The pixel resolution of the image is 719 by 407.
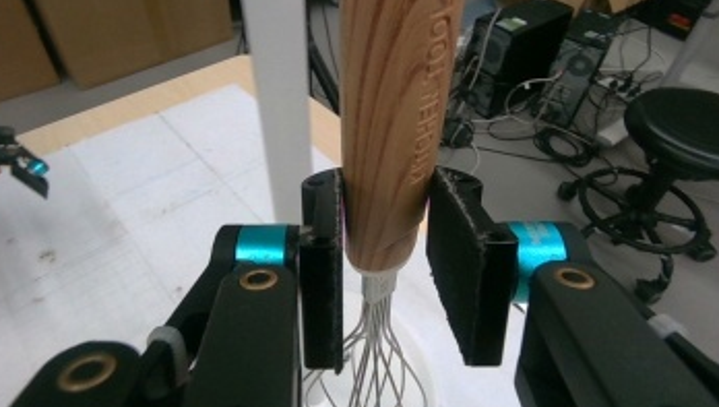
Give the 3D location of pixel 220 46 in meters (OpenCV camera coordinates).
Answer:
(-0.661, -0.744, 2.071)

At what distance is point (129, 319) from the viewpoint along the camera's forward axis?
0.425 m

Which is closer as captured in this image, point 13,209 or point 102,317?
point 102,317

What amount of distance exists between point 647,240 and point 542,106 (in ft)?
2.143

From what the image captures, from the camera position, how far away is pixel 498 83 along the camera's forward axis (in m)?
1.674

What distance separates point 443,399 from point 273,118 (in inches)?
12.68

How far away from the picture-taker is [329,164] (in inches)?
23.27

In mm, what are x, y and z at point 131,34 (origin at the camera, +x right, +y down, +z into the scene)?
(-930, -690, 1759)

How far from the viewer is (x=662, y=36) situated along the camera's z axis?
2.390 metres

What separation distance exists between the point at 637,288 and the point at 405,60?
1425 mm

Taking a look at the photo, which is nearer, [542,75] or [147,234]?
[147,234]

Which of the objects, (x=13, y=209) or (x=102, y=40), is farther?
(x=102, y=40)

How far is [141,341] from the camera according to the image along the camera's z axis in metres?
0.410

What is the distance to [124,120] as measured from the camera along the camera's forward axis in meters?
0.661

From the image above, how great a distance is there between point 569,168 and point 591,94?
1.757ft

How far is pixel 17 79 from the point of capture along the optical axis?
65.55 inches

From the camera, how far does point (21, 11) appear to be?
60.84 inches

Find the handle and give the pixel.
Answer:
(391, 129)
